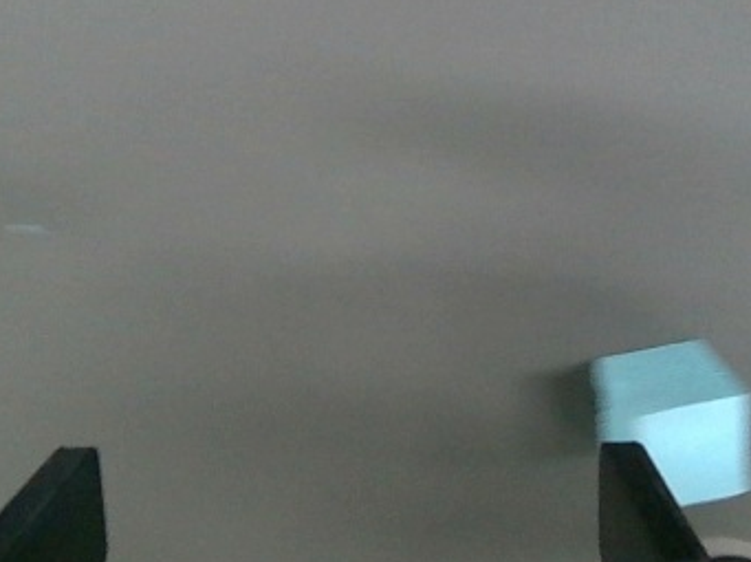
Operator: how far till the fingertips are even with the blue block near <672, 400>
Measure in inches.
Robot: About 11.4in along the axis.
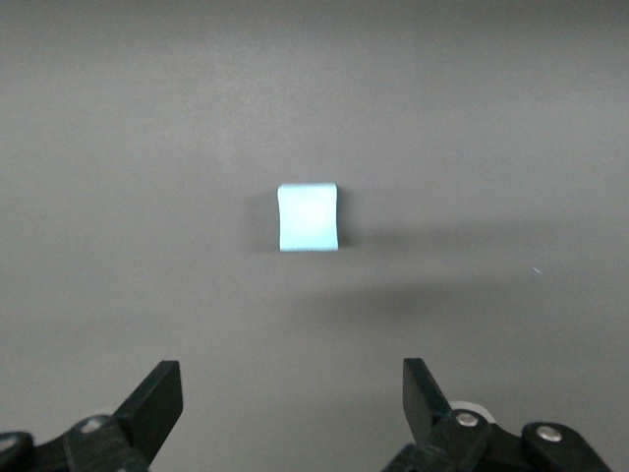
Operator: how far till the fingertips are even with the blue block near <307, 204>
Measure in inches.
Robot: About 8.5in along the axis.
